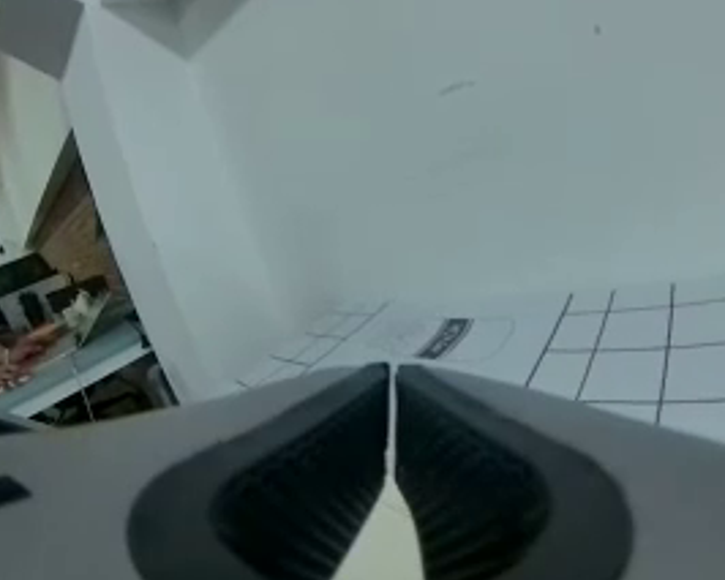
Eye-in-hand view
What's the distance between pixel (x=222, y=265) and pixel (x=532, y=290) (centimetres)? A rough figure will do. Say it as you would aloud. sixty-one centimetres
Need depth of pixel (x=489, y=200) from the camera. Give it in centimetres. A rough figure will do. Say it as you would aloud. forty-nine centimetres
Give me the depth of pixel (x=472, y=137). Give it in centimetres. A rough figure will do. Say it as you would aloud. forty-six centimetres
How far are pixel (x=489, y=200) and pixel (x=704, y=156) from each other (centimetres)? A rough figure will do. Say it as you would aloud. twenty-five centimetres
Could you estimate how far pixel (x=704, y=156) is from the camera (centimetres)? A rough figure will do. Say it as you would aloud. thirty-one centimetres
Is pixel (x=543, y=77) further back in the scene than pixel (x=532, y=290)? no
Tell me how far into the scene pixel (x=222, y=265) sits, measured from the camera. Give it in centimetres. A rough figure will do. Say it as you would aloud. eighty-five centimetres
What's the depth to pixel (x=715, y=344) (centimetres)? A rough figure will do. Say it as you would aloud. twenty-nine centimetres
